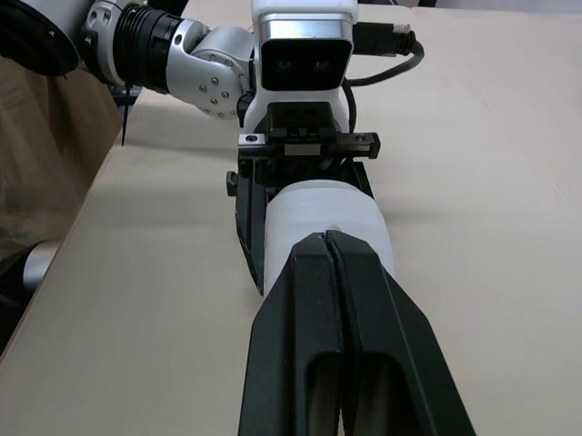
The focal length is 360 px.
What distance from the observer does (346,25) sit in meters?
0.155

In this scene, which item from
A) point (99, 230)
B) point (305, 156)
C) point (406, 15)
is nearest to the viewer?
point (305, 156)

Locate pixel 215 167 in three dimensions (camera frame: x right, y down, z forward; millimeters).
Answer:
(-66, -45, 300)

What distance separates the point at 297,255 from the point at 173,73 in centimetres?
22.3

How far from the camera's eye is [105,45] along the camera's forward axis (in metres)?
0.243

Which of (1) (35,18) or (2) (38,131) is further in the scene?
(2) (38,131)

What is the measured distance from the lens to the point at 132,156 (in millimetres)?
305

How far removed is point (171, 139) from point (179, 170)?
0.143ft

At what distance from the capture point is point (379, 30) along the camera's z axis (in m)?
0.185

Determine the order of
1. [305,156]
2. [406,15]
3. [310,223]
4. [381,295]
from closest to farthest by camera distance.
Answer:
[381,295], [310,223], [305,156], [406,15]

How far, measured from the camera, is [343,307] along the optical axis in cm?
6.4

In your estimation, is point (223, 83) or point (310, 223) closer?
point (310, 223)

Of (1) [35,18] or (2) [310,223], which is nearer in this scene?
(2) [310,223]

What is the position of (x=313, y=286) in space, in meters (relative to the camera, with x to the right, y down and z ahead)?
(0.004, 0.012, 0.066)

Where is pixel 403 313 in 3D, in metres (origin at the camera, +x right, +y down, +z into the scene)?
(0.020, 0.017, 0.065)

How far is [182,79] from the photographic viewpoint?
248mm

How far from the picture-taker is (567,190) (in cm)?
28.8

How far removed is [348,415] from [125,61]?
0.885 ft

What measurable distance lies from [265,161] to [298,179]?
2.3 cm

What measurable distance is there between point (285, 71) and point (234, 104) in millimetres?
95

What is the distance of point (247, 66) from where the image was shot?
240mm

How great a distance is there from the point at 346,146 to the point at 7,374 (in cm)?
21.5

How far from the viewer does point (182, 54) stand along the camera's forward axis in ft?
0.786
